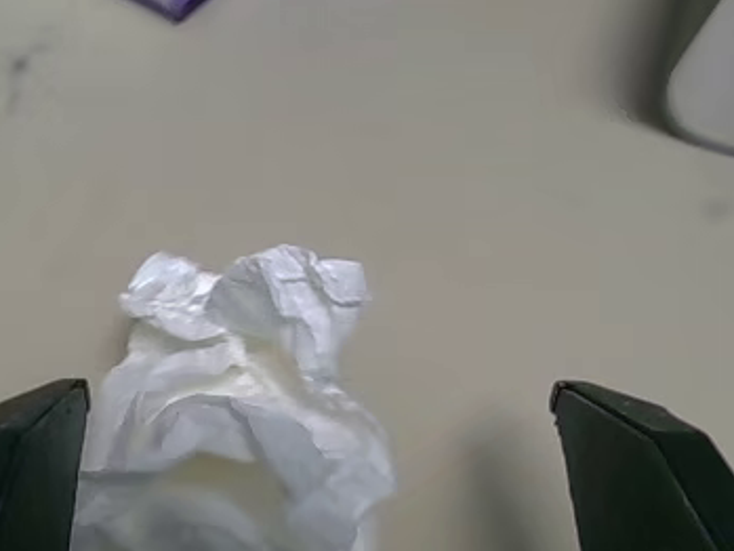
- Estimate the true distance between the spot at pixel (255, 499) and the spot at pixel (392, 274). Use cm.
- Looks like 6.3 centimeters.
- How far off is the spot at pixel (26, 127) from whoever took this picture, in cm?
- About 18.7 centimeters.
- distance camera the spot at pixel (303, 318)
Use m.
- Roughly 0.127 meters.
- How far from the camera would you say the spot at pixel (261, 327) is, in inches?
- Depth: 5.0 inches.
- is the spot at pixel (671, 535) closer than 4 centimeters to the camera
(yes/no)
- no
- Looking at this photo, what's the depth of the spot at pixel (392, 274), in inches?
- Its depth is about 6.7 inches.
